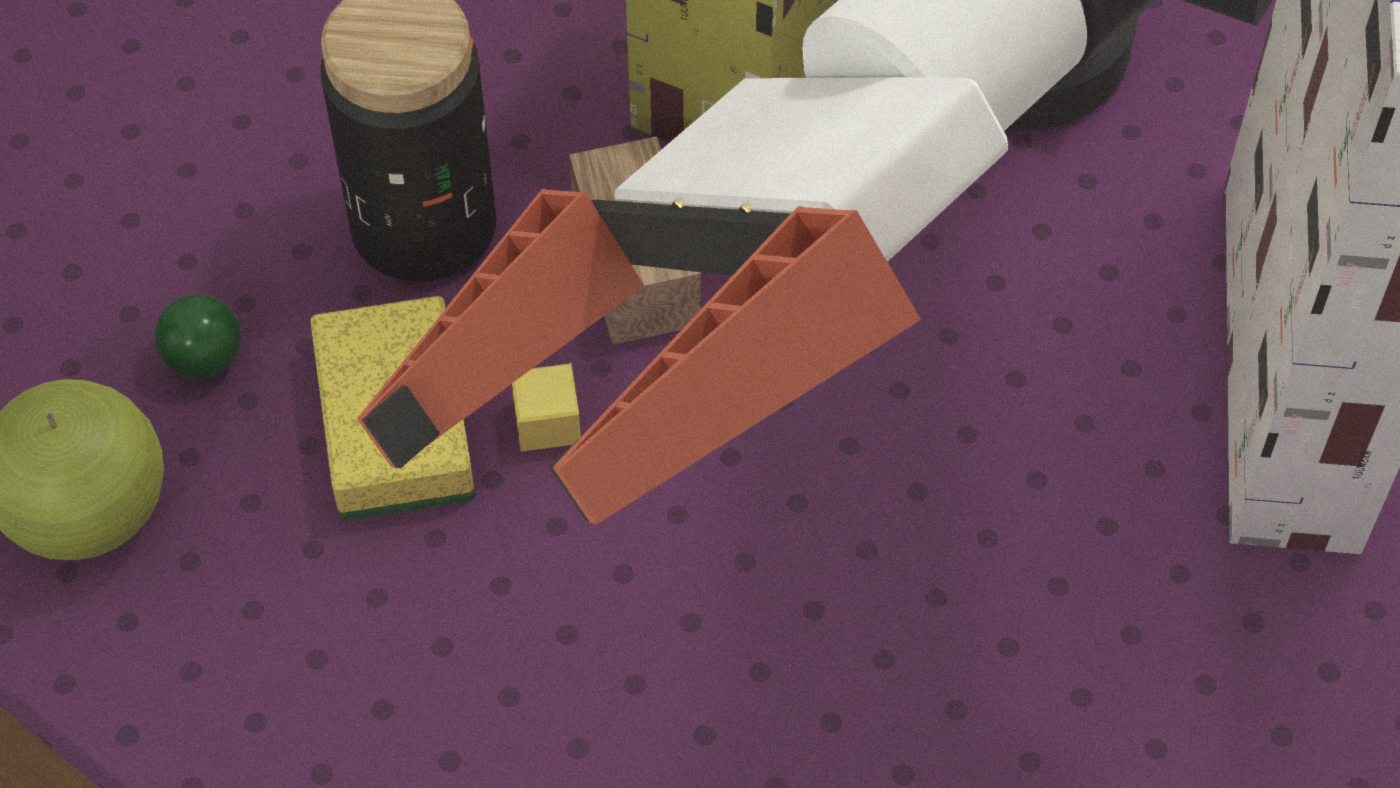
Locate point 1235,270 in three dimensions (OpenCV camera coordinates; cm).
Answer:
(23.0, -5.3, 113.4)

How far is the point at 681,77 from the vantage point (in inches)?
45.46

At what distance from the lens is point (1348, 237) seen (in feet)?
2.96

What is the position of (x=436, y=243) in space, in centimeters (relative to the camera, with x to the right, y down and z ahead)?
(-11.3, -6.4, 112.9)

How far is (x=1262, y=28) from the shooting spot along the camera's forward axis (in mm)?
1235

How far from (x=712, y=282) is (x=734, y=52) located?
103mm

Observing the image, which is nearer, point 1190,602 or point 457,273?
point 1190,602

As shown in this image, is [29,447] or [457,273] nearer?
[29,447]

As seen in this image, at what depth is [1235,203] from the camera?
3.774 feet

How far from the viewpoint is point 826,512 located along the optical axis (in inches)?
43.17

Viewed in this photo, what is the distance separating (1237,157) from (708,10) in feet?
0.80

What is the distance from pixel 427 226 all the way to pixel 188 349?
11.2 cm

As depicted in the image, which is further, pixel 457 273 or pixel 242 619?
pixel 457 273

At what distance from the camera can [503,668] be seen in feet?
3.47

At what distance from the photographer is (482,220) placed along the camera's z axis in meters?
1.14

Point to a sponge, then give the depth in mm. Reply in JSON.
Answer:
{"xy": [347, 388], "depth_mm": 1095}

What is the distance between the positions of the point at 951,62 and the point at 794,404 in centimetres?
41.7

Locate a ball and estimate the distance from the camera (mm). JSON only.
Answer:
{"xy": [197, 336], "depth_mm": 1103}

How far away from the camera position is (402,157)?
1.08m
